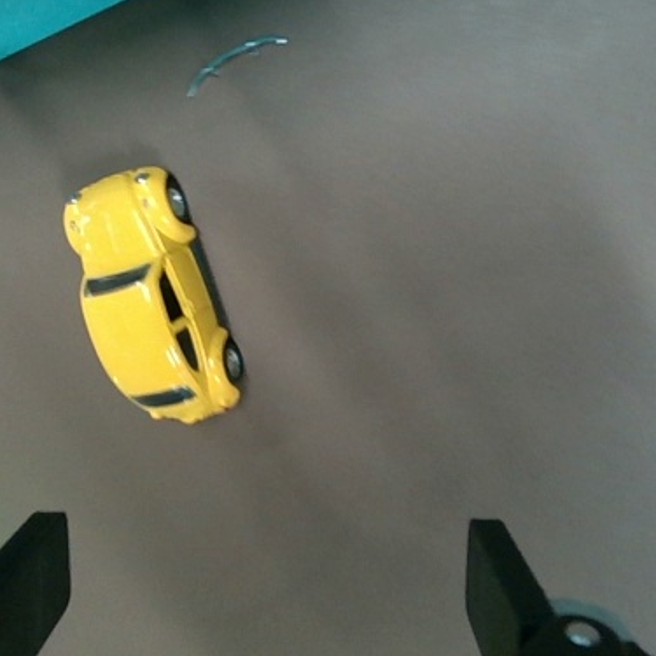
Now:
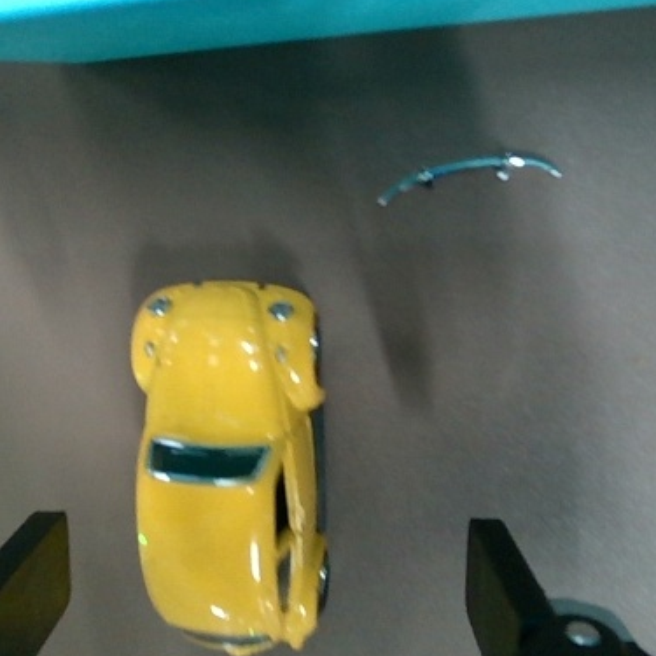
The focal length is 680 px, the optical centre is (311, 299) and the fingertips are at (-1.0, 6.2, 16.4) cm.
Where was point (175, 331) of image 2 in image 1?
[84, 208]
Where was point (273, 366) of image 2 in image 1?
[142, 211]
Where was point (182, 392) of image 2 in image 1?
[96, 244]
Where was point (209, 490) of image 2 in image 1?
[118, 293]
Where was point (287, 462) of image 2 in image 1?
[169, 270]
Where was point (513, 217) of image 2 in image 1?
[267, 80]
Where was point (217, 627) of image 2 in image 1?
[152, 387]
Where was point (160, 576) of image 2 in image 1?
[108, 358]
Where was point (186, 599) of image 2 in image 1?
[126, 365]
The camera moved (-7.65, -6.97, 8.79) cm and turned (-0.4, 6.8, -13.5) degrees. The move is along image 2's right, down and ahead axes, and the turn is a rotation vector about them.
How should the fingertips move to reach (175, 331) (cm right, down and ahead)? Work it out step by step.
Match in image 1: (84, 208)
Lens distortion: small
Without the rotation = (84, 208) rotated by (0.4, -6.8, 13.5) degrees = (21, 136)
Shift in y = 136 - 331 = -195 px
Pixels from centre = 136 - 299 = -163 px
Depth = (focal length * move down - pixels from centre * move ahead) / shift = (680 * (-6.97) - (-163) * 8.79) / (-195) = (-4739.6 - (-1432.77)) / (-195) = -3306.83 / (-195) = 17.0 cm
Right of the camera = (x - centre x) * depth / focal length = (175 - 311) * 17.0 / 680 = -3.4 cm
Down from the camera = (y - centre y) * depth / focal length = (331 - 299) * 17.0 / 680 = 0.8 cm
From the fingertips = (right, down, depth) - fingertips = (-3.4, 0.8, 17.0) - (-1.0, 6.2, 16.4) = (-2.4, -5.4, 0.6) cm
Between the fingers? no
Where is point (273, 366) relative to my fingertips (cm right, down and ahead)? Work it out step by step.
Match in image 1: (142, 211)
Lens distortion: small
Without the rotation = (142, 211) rotated by (0.4, -6.8, 13.5) degrees = (81, 155)
Shift in y = 155 - 366 = -211 px
Pixels from centre = 155 - 299 = -144 px
Depth = (focal length * move down - pixels from centre * move ahead) / shift = (680 * (-6.97) - (-144) * 8.79) / (-211) = (-4739.6 - (-1265.76)) / (-211) = -3473.84 / (-211) = 16.5 cm
Right of the camera = (x - centre x) * depth / focal length = (273 - 311) * 16.5 / 680 = -0.9 cm
Down from the camera = (y - centre y) * depth / focal length = (366 - 299) * 16.5 / 680 = 1.6 cm
From the fingertips = (right, down, depth) - fingertips = (-0.9, 1.6, 16.5) - (-1.0, 6.2, 16.4) = (0.1, -4.6, 0.1) cm
Between the fingers? no
